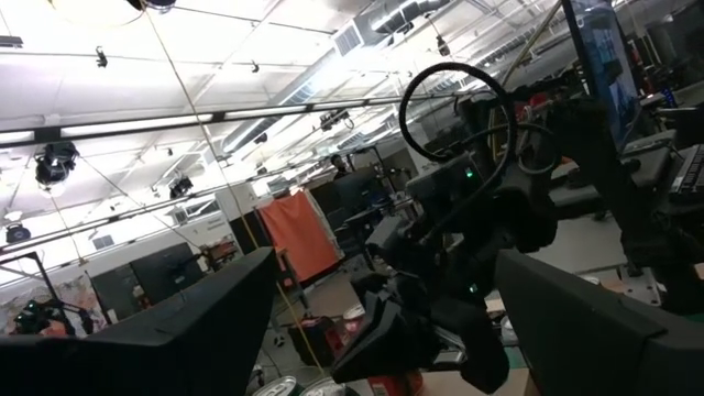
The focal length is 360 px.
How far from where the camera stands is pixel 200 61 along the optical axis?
334.6cm

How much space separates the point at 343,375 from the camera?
0.283 meters

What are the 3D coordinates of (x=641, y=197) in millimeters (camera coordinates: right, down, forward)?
(454, -6, 557)

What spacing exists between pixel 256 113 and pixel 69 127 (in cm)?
157.3

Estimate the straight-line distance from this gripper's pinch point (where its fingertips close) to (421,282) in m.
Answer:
0.201

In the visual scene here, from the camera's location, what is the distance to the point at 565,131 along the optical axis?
50.1cm

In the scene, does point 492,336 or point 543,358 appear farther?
point 492,336

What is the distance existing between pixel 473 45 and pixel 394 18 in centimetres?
176.4

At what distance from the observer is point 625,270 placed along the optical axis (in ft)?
2.460

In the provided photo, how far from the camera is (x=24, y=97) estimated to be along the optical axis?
2.698m

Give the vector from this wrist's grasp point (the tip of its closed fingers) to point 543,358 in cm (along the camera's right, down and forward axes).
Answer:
(3.5, 1.8, -2.6)

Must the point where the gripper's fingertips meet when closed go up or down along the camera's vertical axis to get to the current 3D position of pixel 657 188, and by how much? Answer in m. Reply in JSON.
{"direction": "up", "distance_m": 0.051}

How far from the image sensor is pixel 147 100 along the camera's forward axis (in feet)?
11.264

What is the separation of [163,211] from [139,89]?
1.772 metres

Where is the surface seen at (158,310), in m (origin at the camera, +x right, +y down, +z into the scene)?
(-0.036, 0.020, 0.066)

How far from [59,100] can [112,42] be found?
0.722 metres

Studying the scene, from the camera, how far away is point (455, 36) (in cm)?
471.5

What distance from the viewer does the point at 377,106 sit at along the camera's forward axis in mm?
4935

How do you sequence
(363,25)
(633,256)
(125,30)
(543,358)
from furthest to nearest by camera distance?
(363,25) > (125,30) > (633,256) > (543,358)

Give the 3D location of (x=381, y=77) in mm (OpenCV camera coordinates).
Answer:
(356, -1692, 4868)

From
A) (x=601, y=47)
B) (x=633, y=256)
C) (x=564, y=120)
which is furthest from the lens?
(x=601, y=47)

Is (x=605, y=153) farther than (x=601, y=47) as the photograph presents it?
No

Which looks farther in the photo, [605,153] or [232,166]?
[232,166]

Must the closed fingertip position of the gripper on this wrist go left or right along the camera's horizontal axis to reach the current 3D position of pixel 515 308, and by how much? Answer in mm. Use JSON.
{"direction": "right", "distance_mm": 33}

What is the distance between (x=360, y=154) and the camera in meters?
4.971

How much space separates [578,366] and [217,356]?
7.4 centimetres

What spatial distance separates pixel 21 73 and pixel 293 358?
312.8 cm
